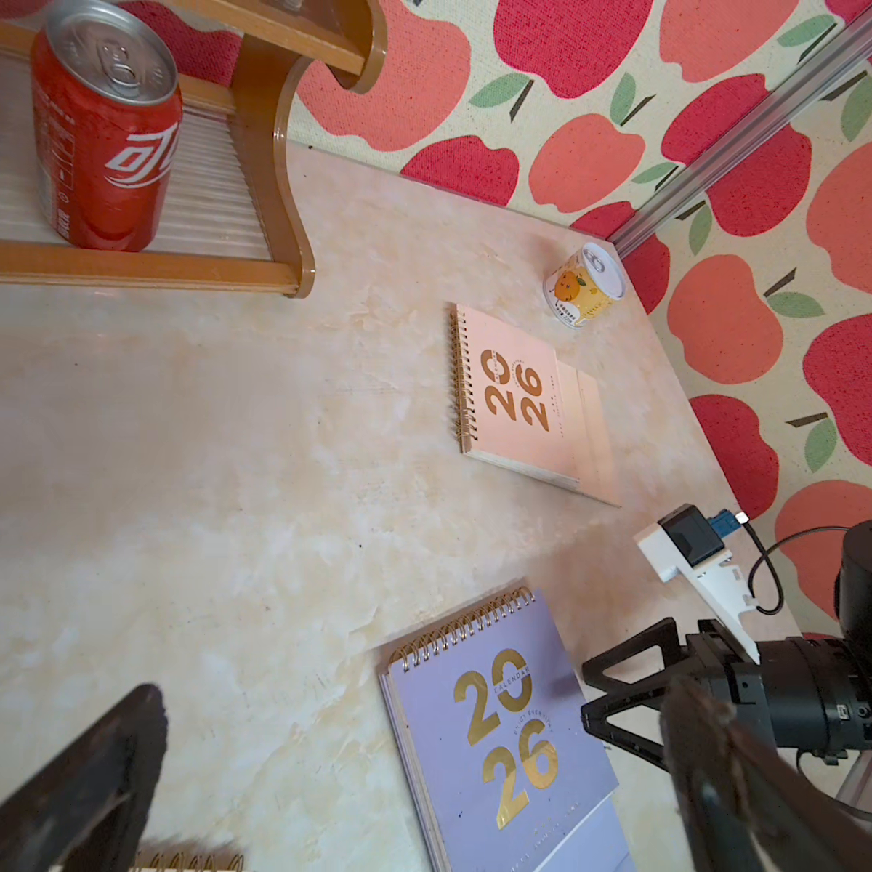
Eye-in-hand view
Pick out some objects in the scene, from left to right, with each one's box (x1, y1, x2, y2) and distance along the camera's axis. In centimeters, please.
red soda can: [31, 0, 182, 251]; 22.3 cm
purple spiral notebook: [379, 588, 634, 872]; 30.0 cm
pink spiral notebook: [452, 305, 621, 506]; 47.0 cm
small yellow white container: [543, 243, 627, 329]; 56.0 cm

